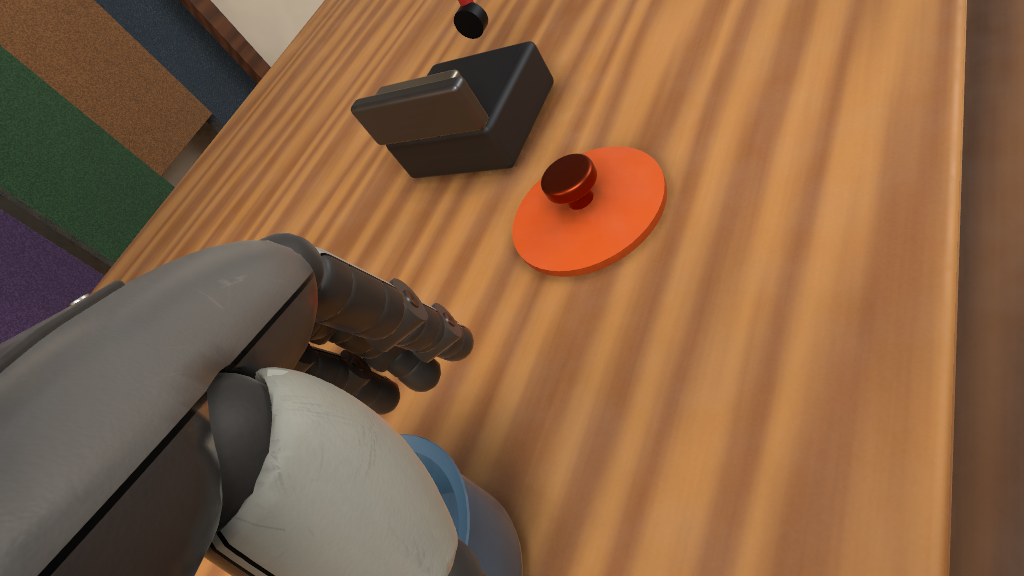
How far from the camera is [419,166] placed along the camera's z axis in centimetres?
69.5

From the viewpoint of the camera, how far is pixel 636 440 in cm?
40.2

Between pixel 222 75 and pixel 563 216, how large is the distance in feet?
5.364

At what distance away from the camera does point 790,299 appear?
40.8 cm

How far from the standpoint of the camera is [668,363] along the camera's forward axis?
1.390ft

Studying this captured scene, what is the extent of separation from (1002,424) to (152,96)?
1.882 metres

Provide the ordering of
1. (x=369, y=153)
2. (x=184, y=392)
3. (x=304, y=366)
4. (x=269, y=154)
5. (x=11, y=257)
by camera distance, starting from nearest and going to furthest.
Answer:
1. (x=184, y=392)
2. (x=304, y=366)
3. (x=369, y=153)
4. (x=269, y=154)
5. (x=11, y=257)

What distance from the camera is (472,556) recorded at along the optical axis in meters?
0.094

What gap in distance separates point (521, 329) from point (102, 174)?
59.34 inches

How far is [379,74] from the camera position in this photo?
0.964m

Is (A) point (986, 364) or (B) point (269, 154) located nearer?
(A) point (986, 364)

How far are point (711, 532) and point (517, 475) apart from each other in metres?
0.136

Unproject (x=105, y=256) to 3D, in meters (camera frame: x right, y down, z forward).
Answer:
(-1.029, -0.080, 1.564)

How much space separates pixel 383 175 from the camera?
76.9 cm

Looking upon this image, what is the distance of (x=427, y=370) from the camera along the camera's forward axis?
18.2 cm

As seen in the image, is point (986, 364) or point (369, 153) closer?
point (986, 364)

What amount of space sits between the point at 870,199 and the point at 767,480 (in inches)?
8.29

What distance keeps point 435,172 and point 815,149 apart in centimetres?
38.8

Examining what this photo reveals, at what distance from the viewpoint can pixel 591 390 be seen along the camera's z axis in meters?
0.441

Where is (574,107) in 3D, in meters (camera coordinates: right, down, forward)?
(0.066, -0.192, 0.657)

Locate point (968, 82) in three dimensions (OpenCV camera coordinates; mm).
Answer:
(370, -167, 501)

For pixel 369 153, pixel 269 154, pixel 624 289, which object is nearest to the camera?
pixel 624 289

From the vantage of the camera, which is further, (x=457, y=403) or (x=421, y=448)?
(x=457, y=403)
